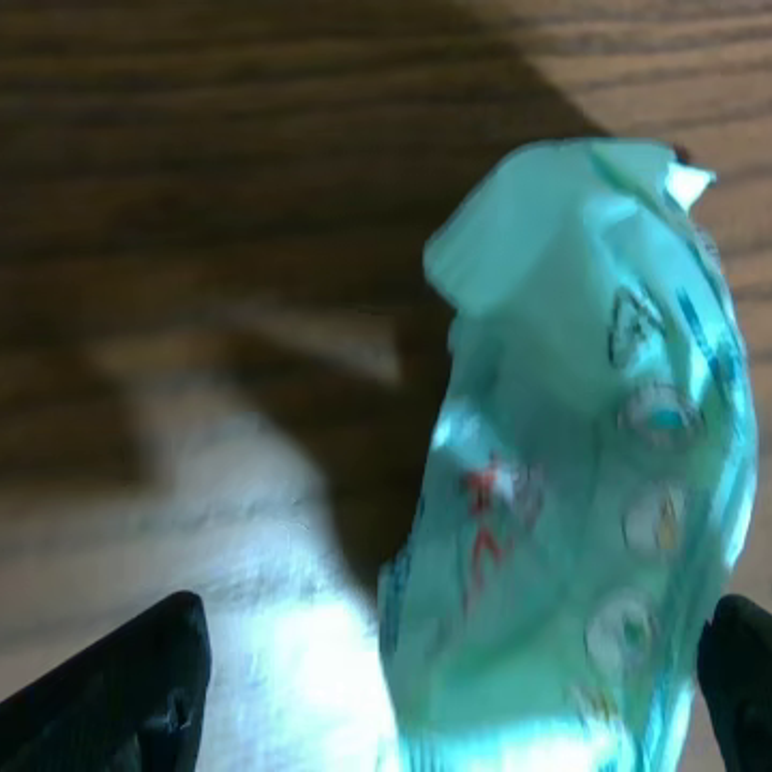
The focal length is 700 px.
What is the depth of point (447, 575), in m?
0.11
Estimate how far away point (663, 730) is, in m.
0.10
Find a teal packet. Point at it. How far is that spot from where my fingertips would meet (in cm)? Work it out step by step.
Where the fingertips would meet: at (444, 634), depth ~ 9.5 cm
Teal packet: at (554, 580), depth ~ 10.1 cm
Forward = object depth - fingertip depth = 10.1 - 9.5 = 0.6 cm
Right of the fingertips ~ 1.6 cm
Down from the fingertips ~ -0.6 cm
Total distance = sqrt(forward**2 + right**2 + down**2) = sqrt(0.6**2 + 1.6**2 + (-0.6)**2) = 1.8 cm
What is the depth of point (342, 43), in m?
0.11
